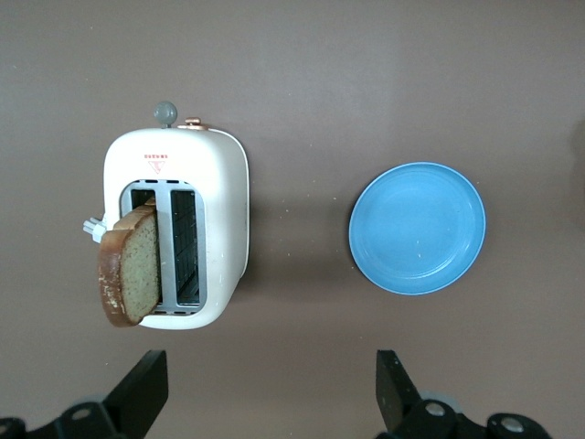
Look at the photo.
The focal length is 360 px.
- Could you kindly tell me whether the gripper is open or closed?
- It is open.
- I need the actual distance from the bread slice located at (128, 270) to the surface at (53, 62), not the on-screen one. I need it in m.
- 0.361 meters
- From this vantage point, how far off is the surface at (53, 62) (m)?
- 0.485 meters
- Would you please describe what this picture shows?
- A white toaster with a slice of bread in one slot sits beside a blue plate on a plain grey-brown surface, with two dark gripper fingers at the bottom edge.
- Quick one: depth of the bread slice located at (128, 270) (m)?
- 0.321 meters
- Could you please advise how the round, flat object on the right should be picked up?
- Grip it by the rim.
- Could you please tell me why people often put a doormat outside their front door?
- It lets people wipe dirt off their shoes before going inside.
